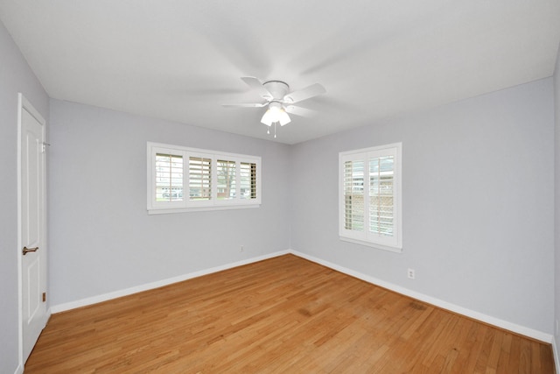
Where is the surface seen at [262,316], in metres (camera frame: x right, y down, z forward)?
(-0.19, 1.46, 2.58)

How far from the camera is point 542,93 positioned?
7.13 ft

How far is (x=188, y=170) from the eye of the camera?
3.61 m

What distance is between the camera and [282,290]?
3.24 metres

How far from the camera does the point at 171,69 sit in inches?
79.0

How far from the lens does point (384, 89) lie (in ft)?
7.80

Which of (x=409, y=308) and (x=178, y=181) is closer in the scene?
(x=409, y=308)

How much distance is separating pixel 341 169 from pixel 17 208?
3.81 m

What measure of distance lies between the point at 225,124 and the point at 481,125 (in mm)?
3307

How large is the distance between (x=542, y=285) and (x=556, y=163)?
1171 mm

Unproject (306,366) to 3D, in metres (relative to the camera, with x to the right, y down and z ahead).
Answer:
(0.22, 1.46, 1.85)

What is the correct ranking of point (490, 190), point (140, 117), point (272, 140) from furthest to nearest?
1. point (272, 140)
2. point (140, 117)
3. point (490, 190)

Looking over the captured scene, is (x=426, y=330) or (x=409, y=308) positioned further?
(x=409, y=308)

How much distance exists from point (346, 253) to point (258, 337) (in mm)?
2176

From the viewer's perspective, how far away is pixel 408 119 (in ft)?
10.3

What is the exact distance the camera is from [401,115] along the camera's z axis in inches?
124

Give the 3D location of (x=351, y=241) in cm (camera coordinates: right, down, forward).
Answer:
(119, 90, 381)

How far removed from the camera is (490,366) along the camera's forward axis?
1.86 metres

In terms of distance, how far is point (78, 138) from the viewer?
9.12 ft

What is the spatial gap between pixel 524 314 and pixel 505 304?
141 millimetres

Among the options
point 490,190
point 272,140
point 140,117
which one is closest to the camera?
point 490,190

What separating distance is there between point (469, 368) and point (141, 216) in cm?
388

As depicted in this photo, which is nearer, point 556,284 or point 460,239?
point 556,284
